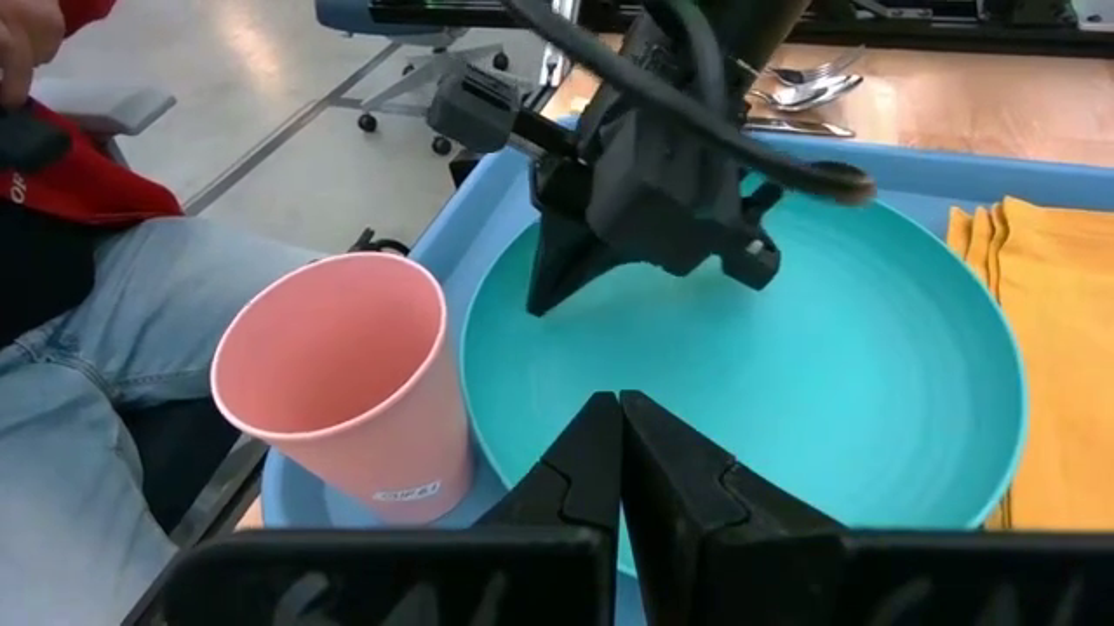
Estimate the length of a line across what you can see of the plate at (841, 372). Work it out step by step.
Actual size ≈ 25.2 cm
Edges: (465, 322), (1022, 381)
Size in the image = √((1022 - 465)² + (381 - 322)²) = 560 px
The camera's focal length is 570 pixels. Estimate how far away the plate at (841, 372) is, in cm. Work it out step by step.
Distance = focal length · actual size / size in the image = 570 · 25.2 / 560 = 25.6 cm
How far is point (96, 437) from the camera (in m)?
0.57
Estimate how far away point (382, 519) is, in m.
0.25
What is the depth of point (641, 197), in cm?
19.7
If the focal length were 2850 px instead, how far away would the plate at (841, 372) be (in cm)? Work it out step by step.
Distance = focal length · actual size / size in the image = 2850 · 25.2 / 560 = 128.2 cm
